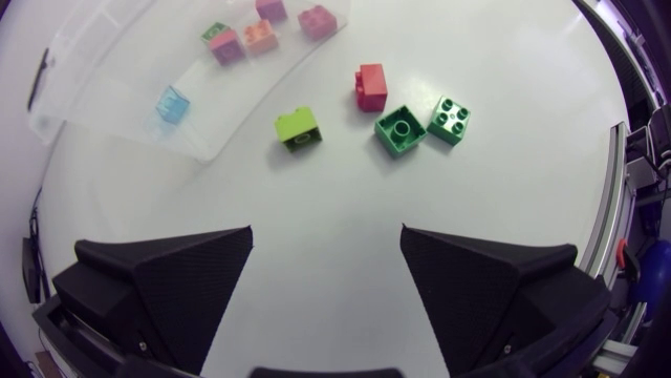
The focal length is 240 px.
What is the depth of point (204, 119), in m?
0.169
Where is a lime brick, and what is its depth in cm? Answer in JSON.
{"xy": [299, 127], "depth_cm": 18.0}
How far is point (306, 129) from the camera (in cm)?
17.9
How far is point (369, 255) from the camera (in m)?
0.184
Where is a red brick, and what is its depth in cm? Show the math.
Position in the image: (369, 86)
Opposite edges: (354, 87), (386, 87)
Size in pixels = 386 − 354 = 32 px
True size ≈ 2.6 cm
Depth = focal length × true size ÷ size in pixels = 240 × 2.6 ÷ 32 = 19.5 cm
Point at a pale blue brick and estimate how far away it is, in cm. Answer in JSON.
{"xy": [172, 103], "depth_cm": 12.7}
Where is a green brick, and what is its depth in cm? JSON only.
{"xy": [399, 130], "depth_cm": 19.1}
